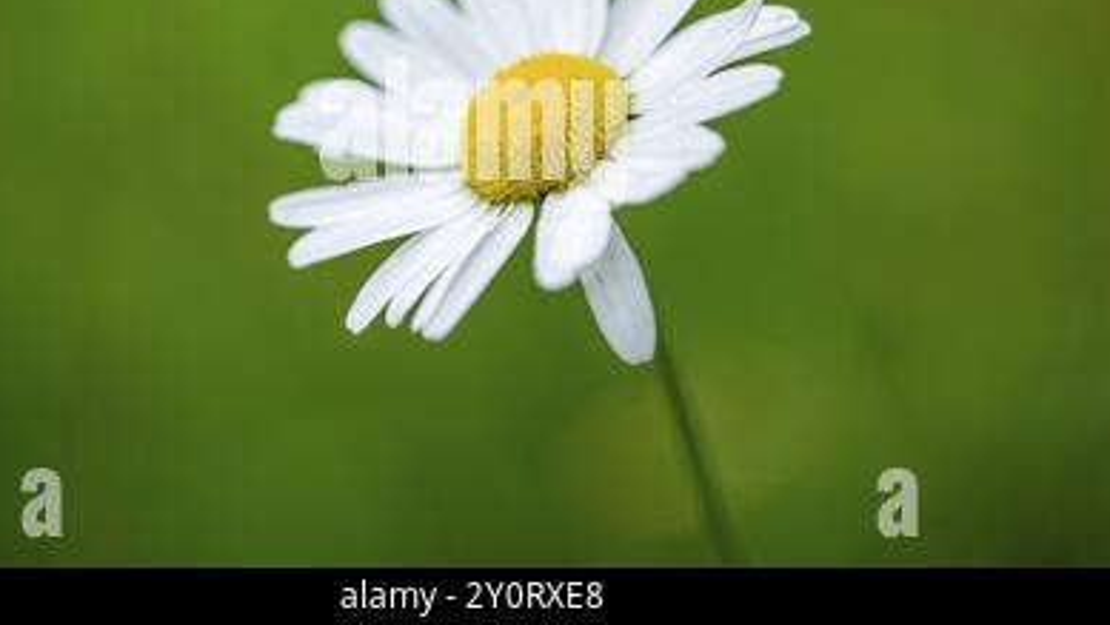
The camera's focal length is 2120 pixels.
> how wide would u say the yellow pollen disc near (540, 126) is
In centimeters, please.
1.5 centimeters
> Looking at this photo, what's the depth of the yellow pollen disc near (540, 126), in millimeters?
173 millimeters
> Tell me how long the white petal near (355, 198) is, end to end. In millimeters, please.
16 millimeters
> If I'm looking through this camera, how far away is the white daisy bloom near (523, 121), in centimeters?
17.4 centimeters
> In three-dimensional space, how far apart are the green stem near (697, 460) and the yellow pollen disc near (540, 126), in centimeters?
3.0 centimeters
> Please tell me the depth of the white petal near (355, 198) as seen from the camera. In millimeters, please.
182 millimeters
